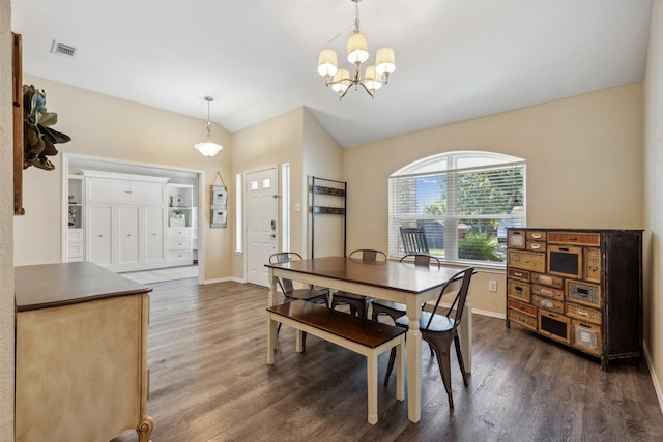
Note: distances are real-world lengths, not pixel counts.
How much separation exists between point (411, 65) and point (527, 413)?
3.17 metres

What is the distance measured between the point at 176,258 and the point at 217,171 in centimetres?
340

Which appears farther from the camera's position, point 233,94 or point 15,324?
point 233,94

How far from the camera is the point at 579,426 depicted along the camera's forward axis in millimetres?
1730

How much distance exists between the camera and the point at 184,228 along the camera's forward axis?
8039mm

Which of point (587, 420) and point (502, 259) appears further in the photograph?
point (502, 259)

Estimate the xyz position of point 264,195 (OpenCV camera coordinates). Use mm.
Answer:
(-1146, -444, 5199)

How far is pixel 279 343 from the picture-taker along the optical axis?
293 cm

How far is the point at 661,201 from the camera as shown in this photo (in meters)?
1.97

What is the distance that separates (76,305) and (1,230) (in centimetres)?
74

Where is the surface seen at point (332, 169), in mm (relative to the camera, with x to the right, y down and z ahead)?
(9, -868, 5082)

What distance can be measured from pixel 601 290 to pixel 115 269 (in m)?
8.25

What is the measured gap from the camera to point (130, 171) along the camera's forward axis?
276 inches

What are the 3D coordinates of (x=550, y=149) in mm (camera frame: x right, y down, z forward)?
(2399, -783, 3320)

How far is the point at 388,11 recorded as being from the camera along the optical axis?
261 cm

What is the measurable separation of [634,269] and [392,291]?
86.5 inches

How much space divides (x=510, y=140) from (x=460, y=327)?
2459 millimetres

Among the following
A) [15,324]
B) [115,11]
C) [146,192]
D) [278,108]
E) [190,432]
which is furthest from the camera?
[146,192]

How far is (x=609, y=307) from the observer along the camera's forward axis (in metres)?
2.43

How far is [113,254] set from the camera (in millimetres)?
6746

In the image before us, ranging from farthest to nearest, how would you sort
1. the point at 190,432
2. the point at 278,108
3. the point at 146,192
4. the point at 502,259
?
the point at 146,192 → the point at 278,108 → the point at 502,259 → the point at 190,432

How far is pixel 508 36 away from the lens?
8.84ft

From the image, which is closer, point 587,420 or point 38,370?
point 38,370
